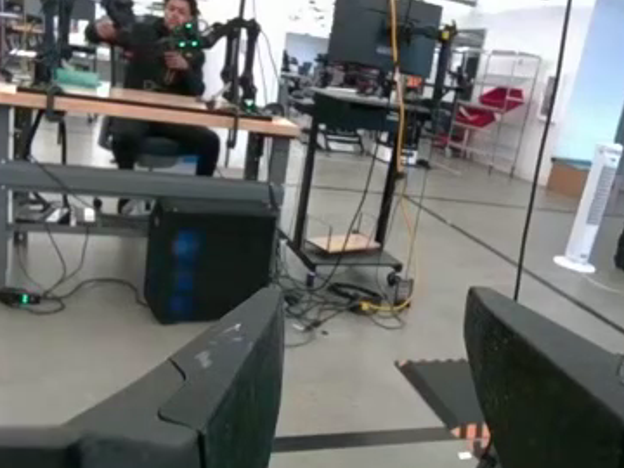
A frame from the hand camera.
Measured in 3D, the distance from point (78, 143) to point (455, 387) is 228cm.
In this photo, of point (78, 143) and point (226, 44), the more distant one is point (78, 143).
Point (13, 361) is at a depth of 190cm.
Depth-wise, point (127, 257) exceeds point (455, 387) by 75cm.
